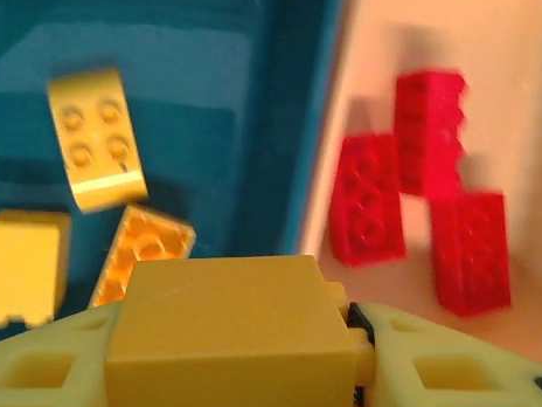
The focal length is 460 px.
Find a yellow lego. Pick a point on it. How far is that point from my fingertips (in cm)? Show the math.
Where the fingertips would meet: pixel (245, 327), depth: about 9.4 cm
Yellow lego: pixel (226, 343), depth: about 6.6 cm
Ahead = object depth - fingertip depth = 6.6 - 9.4 = -2.8 cm
Right of the fingertips: about -0.3 cm
Down from the fingertips: about -0.8 cm
Total distance = sqrt(ahead^2 + right^2 + down^2) = sqrt((-2.8)^2 + (-0.3)^2 + (-0.8)^2) = 2.9 cm
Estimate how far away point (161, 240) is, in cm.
20.6
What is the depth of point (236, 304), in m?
0.07
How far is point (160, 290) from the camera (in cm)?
7.9
